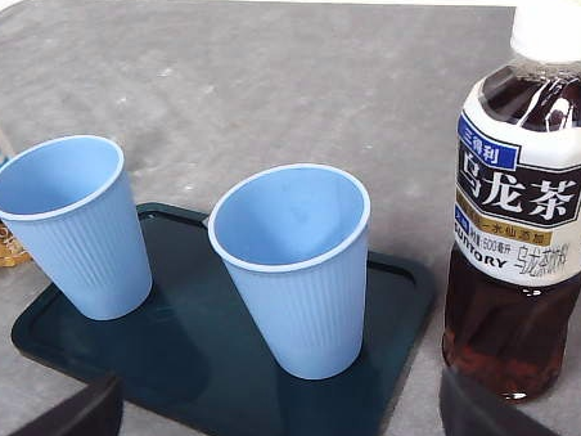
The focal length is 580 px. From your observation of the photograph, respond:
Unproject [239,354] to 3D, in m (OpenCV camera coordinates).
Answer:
(-0.032, 0.087, 0.363)

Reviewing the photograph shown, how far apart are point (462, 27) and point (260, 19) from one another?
253 mm

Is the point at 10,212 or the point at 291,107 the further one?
the point at 291,107

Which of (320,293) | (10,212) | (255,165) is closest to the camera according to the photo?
(320,293)

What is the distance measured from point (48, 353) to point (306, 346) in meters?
0.187

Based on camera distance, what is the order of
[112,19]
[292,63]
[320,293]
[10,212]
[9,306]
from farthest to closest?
[112,19] > [292,63] > [9,306] > [10,212] > [320,293]

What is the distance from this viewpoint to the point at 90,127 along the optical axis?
0.617 meters

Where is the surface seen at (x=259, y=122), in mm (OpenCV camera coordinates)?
(-31, -93, 576)

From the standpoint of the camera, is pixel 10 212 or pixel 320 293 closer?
pixel 320 293

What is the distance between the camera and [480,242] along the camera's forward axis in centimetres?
25.0

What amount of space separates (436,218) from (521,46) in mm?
237

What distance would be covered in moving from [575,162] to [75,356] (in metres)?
0.317

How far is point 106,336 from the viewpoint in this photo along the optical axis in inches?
15.37

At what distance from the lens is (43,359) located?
0.380 m

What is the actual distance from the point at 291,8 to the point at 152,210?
405mm

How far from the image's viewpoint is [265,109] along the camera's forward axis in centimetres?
59.1

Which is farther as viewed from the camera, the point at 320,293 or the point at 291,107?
the point at 291,107

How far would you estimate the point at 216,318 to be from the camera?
389 millimetres

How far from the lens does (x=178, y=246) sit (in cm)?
45.1

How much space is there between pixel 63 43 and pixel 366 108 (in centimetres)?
46.7

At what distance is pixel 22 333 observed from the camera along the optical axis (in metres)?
0.400

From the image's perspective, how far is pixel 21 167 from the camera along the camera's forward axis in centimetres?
37.8

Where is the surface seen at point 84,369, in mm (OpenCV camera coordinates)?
(-133, 98, 369)
